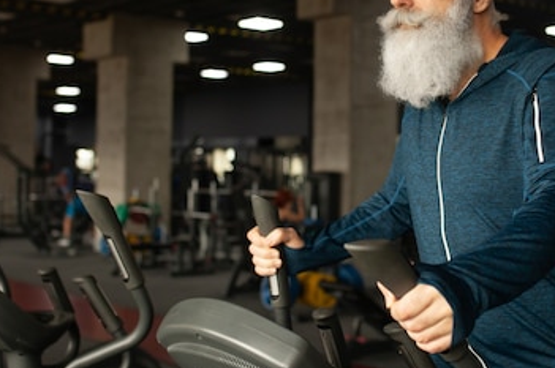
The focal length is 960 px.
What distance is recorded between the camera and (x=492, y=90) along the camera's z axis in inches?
62.2

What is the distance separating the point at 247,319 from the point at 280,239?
0.44 meters

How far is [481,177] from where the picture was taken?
1.56 metres

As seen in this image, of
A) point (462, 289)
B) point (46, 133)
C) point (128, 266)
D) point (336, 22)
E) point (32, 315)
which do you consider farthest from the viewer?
point (46, 133)

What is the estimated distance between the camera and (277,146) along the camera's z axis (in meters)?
23.0

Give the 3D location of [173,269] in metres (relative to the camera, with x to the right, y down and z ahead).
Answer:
(-1.22, 1.00, 11.42)

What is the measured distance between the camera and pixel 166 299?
9.18 metres

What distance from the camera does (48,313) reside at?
2884mm

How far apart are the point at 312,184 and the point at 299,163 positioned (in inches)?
429

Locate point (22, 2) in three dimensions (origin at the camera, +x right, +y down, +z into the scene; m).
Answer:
(-3.63, -2.60, 13.92)

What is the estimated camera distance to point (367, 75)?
10978 mm

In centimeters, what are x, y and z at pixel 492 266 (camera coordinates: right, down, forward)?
(27, 10, 121)

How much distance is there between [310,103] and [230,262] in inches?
462

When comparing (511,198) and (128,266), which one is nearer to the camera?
(511,198)

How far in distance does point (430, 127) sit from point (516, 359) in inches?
16.8

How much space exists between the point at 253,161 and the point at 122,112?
7184 millimetres

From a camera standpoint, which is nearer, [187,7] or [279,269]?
[279,269]

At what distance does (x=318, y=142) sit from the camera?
439 inches

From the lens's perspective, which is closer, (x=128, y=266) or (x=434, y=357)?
(x=434, y=357)

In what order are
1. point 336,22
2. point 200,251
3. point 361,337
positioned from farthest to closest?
1. point 200,251
2. point 336,22
3. point 361,337

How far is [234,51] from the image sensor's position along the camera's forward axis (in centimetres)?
1841

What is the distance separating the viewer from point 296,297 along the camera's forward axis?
7.23m

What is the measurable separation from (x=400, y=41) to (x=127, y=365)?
1.46 meters
